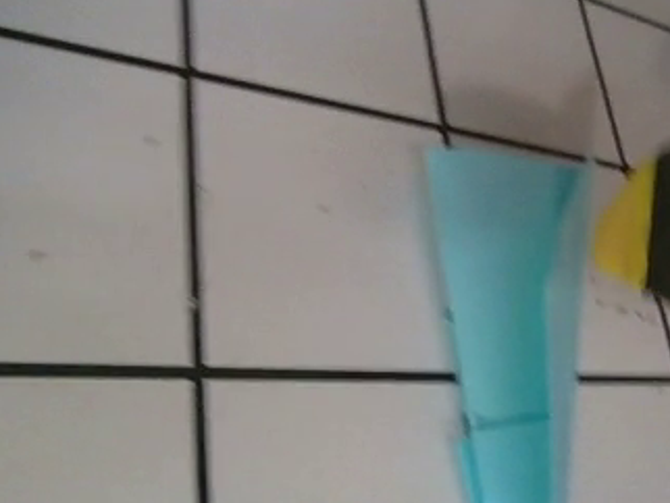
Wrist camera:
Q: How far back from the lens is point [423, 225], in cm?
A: approx. 29.3 centimetres
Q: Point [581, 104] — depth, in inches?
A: approx. 14.4 inches
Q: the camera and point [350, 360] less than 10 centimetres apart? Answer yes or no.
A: no
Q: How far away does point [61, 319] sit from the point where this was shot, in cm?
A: approx. 22.5 centimetres
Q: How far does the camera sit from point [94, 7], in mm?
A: approx. 269 millimetres
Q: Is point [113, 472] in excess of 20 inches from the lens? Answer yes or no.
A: no
